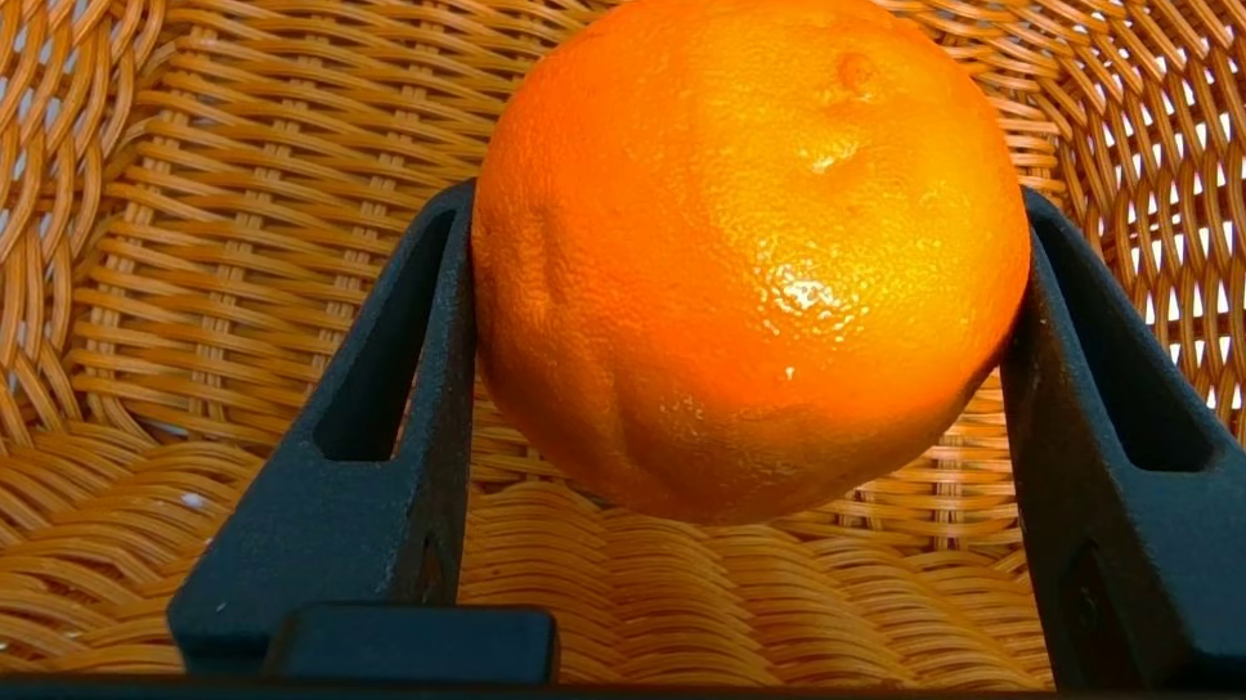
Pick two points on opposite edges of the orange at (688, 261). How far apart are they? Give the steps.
Actual span ≈ 6.5 cm
Endpoints: (478, 318), (1014, 175)
Span in pixels = √((1014 - 478)² + (318 - 175)²) = 555 px
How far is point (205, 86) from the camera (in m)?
0.192
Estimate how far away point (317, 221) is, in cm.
18.9
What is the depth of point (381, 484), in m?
0.076
